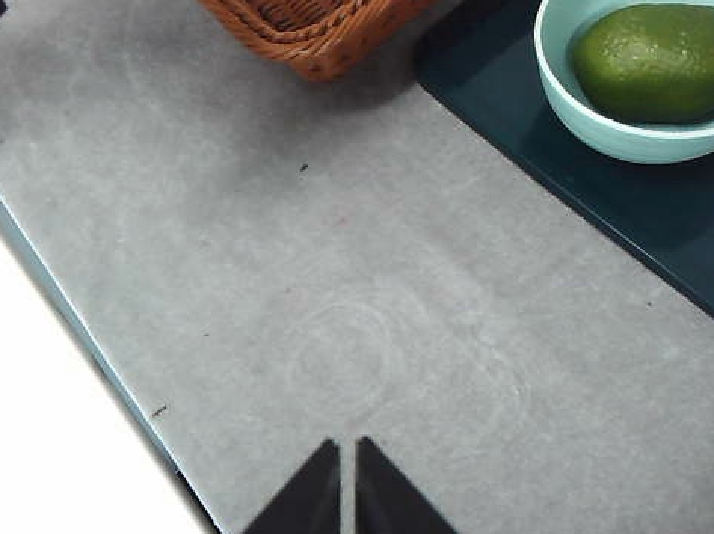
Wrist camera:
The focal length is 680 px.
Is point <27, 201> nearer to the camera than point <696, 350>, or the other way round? Point <696, 350>.
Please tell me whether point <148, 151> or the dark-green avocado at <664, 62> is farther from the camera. Point <148, 151>.
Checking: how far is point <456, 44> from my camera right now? 41.3 centimetres.
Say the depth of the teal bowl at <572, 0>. 35.5 centimetres.
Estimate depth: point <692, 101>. 33.0 centimetres.
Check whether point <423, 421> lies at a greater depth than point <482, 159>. Nope.
